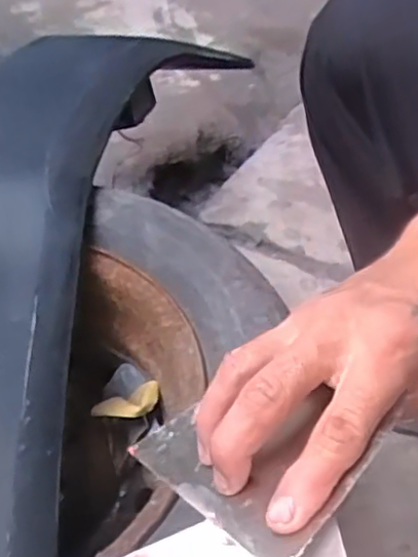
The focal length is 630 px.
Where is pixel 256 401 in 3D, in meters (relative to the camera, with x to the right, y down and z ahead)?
(0.020, 0.054, 0.269)

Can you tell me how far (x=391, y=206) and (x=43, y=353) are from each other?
0.978ft

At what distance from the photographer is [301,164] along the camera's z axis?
0.99m

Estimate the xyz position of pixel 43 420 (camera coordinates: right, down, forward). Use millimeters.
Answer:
(-132, 113, 484)

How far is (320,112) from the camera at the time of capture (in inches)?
18.72

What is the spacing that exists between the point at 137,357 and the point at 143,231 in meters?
0.13

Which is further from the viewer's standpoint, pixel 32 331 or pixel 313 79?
pixel 32 331

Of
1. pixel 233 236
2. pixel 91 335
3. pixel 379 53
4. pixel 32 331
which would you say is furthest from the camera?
pixel 233 236

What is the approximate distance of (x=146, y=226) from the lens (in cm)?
65.9

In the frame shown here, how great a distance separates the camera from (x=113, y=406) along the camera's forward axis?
0.61m

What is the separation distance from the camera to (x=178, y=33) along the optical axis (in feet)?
4.37

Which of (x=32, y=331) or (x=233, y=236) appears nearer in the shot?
(x=32, y=331)

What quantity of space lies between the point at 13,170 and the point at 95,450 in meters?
0.30

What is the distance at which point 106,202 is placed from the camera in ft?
2.23

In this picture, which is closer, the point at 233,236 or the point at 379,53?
the point at 379,53

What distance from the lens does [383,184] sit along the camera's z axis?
0.47m

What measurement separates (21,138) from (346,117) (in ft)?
1.22

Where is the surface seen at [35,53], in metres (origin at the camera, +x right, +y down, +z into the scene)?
(-0.212, -0.262, 0.821)

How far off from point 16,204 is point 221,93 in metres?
0.63

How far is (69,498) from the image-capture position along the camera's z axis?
0.61 m

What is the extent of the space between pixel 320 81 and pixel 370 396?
26.6cm

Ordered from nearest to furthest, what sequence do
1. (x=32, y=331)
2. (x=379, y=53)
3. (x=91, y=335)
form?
(x=379, y=53)
(x=32, y=331)
(x=91, y=335)

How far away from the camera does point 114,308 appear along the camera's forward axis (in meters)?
0.66
